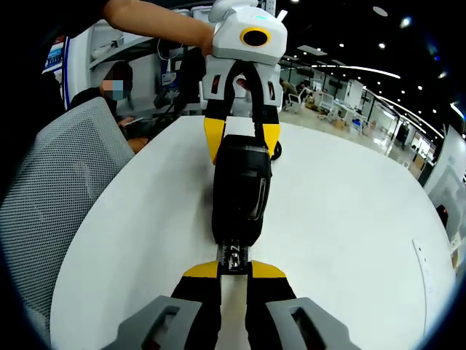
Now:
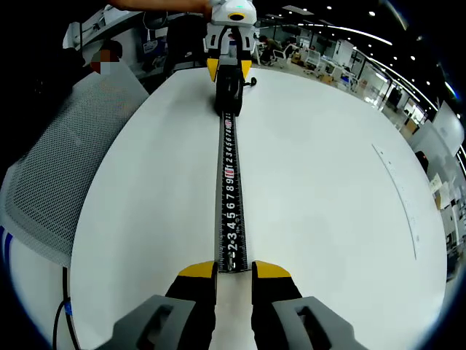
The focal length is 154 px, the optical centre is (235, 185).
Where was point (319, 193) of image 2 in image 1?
out of view
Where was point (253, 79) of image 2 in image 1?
[278, 146]
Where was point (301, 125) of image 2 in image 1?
[344, 250]
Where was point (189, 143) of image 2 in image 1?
hidden
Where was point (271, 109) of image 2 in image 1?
[304, 219]
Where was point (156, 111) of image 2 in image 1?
[126, 202]
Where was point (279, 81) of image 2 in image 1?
[309, 147]
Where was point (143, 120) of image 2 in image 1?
[108, 216]
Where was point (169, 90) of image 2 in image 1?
[156, 155]
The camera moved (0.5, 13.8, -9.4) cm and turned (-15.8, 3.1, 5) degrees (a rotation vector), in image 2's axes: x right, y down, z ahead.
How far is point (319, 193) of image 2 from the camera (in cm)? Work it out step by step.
In image 1: out of view, so can't triangulate
Estimated depth ≈ 17.4 cm
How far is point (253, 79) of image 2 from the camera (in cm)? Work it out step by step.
In image 1: (278, 146)
Lens distortion: too large to triangulate
Estimated depth ≈ 35.8 cm
